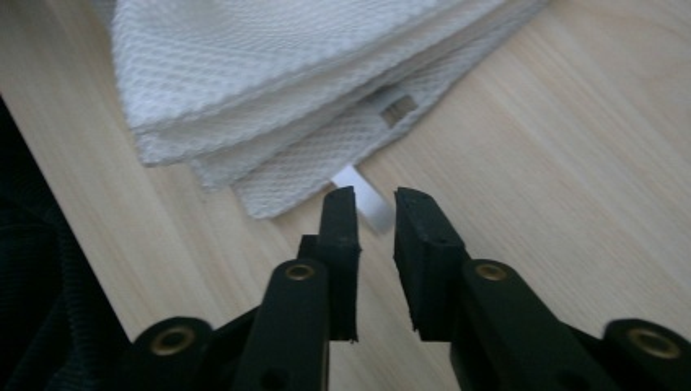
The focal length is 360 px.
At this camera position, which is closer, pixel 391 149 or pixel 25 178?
pixel 391 149

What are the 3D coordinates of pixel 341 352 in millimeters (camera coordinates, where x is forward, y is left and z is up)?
(140, 1, -62)

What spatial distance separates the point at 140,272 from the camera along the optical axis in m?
0.156

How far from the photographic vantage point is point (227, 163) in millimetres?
139

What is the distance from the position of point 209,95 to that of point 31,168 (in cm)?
14.0

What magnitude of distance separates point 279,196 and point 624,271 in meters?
0.139

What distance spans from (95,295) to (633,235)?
0.228 m

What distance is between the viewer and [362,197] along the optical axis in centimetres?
14.9

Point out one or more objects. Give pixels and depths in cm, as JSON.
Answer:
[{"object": "small tag", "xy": [364, 196], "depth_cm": 14.9}]

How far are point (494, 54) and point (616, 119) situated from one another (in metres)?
0.057

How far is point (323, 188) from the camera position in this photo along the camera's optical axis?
15.2 centimetres

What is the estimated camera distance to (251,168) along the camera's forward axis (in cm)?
14.6

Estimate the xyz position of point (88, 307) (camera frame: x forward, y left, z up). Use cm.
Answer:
(15.8, 11.5, -5.0)

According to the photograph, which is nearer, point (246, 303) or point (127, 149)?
point (246, 303)

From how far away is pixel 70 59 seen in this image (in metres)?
0.185

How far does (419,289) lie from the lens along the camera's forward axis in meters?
0.077

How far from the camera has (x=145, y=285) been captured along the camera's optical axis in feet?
0.508
